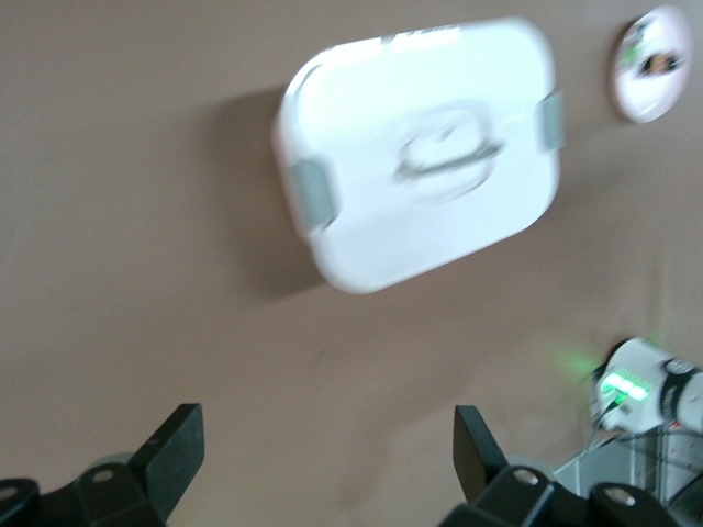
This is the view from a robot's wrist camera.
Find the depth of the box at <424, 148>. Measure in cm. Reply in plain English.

Looks like 44.6 cm.

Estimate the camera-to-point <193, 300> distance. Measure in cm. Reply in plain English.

Close to 52.7 cm.

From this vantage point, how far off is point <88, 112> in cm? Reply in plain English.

The camera is 44.1 cm from point <88, 112>.

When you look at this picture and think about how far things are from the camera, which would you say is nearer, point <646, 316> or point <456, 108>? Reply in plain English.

Should be point <456, 108>.

